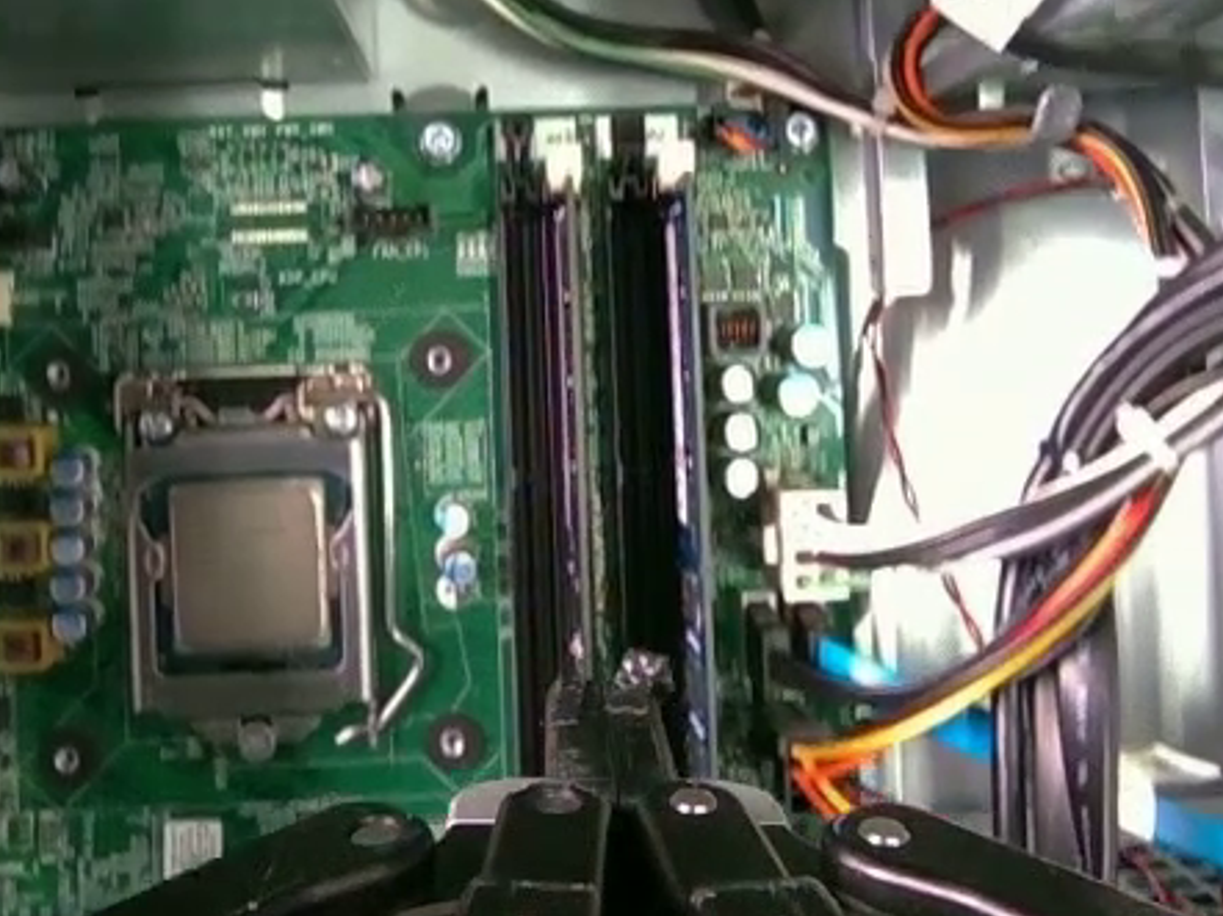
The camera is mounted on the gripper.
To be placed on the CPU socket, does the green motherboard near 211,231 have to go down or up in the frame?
down
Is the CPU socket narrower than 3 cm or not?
no
